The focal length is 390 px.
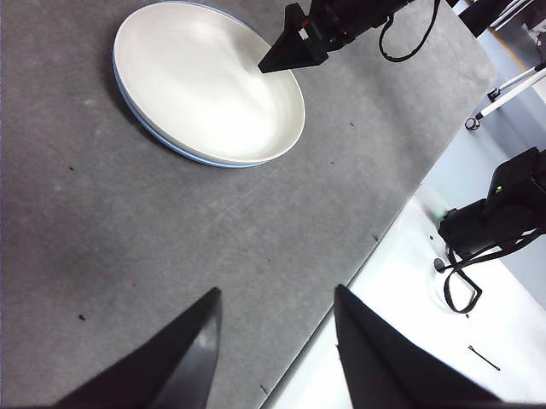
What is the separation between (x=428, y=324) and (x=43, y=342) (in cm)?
38.5

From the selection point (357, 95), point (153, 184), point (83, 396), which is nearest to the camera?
point (83, 396)

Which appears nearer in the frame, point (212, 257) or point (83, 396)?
point (83, 396)

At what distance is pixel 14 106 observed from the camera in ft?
1.03

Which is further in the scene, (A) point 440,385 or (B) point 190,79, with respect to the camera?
(B) point 190,79

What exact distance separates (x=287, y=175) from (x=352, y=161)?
0.11 meters

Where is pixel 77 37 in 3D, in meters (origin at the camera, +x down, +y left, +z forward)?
(-0.159, 0.192, 0.369)

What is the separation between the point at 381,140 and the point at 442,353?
11.12 inches

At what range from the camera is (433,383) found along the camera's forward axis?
71mm

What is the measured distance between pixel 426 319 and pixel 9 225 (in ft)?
1.38

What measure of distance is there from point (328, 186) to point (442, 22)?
545 millimetres

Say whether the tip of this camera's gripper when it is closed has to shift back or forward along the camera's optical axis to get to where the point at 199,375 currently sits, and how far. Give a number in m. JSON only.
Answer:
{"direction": "back", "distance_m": 0.026}

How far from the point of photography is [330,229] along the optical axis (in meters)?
0.44

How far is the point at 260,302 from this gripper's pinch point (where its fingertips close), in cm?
24.8

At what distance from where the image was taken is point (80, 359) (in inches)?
10.89

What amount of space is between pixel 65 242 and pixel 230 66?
0.869 feet

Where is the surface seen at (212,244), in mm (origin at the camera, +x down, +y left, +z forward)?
(37, 63, 360)

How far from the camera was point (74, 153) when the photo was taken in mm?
326

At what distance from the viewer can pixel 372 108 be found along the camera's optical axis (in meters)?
0.56

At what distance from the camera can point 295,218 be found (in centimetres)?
42.0

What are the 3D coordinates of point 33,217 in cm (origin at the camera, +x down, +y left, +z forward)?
(1.0, 18.5, 29.4)

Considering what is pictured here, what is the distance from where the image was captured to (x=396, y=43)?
66.2cm

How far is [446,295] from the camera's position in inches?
19.01

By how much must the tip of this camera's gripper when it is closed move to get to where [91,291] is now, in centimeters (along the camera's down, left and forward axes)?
(3.6, 14.3, 17.2)

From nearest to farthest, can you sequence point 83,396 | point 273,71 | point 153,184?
point 83,396 < point 153,184 < point 273,71

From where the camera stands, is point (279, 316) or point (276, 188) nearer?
point (279, 316)

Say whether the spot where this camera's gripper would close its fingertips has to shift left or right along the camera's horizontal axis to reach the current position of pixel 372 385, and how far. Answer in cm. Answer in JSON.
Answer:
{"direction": "right", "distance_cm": 1.9}
